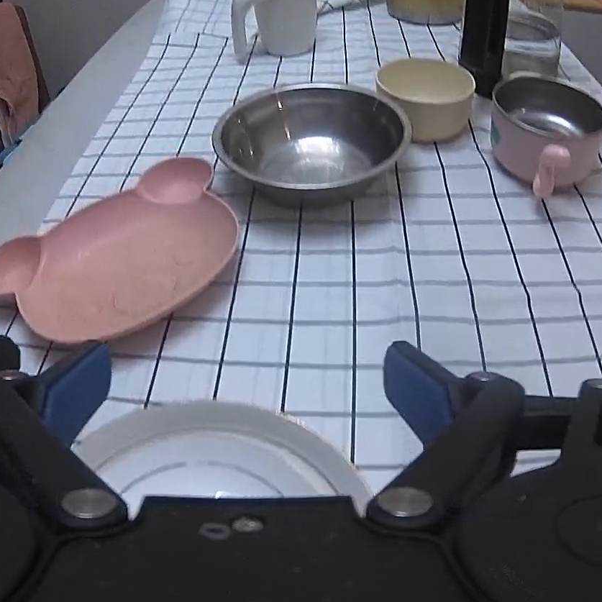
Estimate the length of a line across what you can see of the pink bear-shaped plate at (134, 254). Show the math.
Physical size ≈ 19.8 cm
Edge pixels: (20, 313), (227, 205)
Apparent size = sqrt((227 - 20)^2 + (313 - 205)^2) = 233 px
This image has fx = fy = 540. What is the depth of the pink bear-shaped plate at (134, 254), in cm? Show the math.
Distance = focal length * physical size / apparent size = 540 * 19.8 / 233 = 45.9 cm
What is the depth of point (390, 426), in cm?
32.1
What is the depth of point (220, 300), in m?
0.42
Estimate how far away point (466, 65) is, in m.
0.55
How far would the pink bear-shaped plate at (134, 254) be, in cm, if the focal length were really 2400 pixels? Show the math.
Distance = focal length * physical size / apparent size = 2400 * 19.8 / 233 = 203.9 cm
